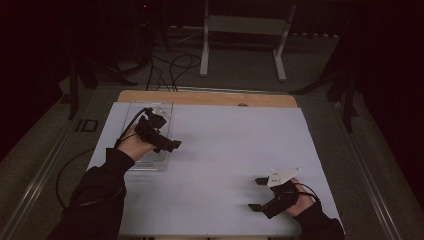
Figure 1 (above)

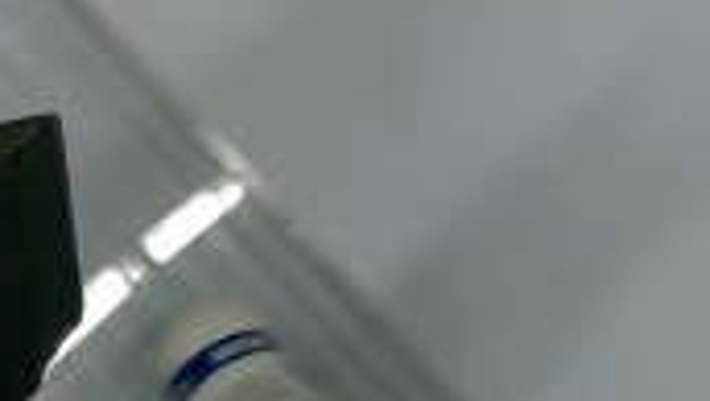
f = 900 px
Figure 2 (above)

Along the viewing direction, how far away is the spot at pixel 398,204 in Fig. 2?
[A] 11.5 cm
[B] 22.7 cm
B
